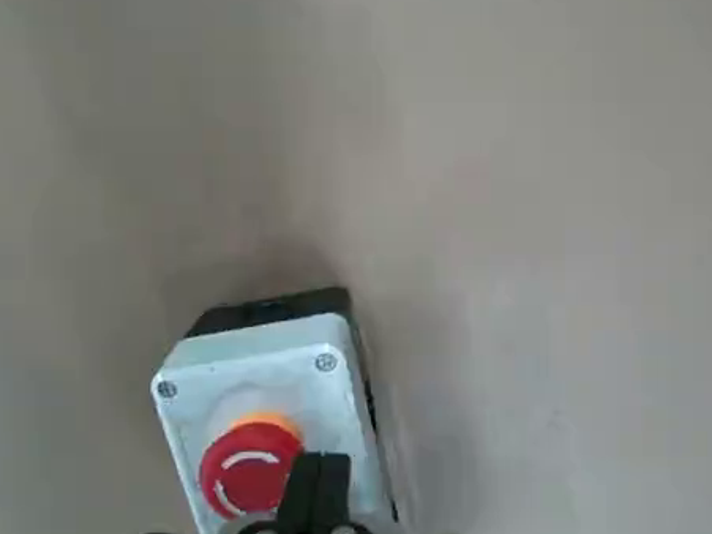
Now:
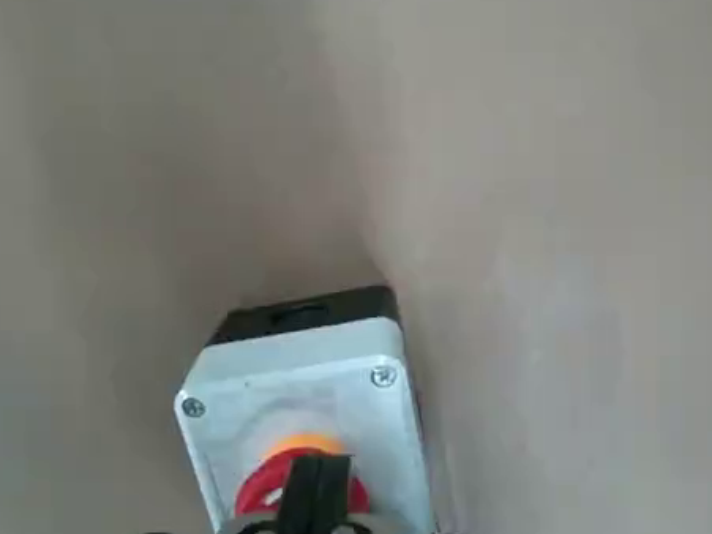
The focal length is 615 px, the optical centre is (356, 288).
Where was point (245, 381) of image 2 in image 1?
[211, 367]
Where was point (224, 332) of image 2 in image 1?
[199, 327]
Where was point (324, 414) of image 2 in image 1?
[278, 395]
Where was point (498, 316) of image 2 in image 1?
[441, 312]
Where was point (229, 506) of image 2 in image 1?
[196, 474]
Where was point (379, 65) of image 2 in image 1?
[330, 95]
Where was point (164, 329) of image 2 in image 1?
[148, 325]
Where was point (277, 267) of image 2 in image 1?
[245, 270]
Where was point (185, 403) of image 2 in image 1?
[160, 386]
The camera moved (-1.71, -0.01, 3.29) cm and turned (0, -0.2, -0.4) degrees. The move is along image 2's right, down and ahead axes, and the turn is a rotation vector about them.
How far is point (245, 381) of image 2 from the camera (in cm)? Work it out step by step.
In image 1: (211, 367)
Lens distortion: small
With the camera's turn undone = (211, 367) rotated by (0, 0.2, 0.4) degrees = (213, 366)
Shift in x = 213 - 245 = -32 px
Pixels from centre = 213 - 356 = -143 px
Depth = (focal length * move right - pixels from centre * move ahead) / shift = (615 * (-1.71) - (-143) * 3.29) / (-32) = (-1051.65 - (-470.47)) / (-32) = -581.18 / (-32) = 18.2 cm
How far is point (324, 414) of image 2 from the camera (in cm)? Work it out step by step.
In image 1: (278, 395)
Lens distortion: small
With the camera's turn undone = (278, 395) rotated by (0, 0.2, 0.4) degrees = (279, 394)
Shift in x = 279 - 324 = -45 px
Pixels from centre = 279 - 356 = -77 px
Depth = (focal length * move right - pixels from centre * move ahead) / shift = (615 * (-1.71) - (-77) * 3.29) / (-45) = (-1051.65 - (-253.33)) / (-45) = -798.32 / (-45) = 17.7 cm
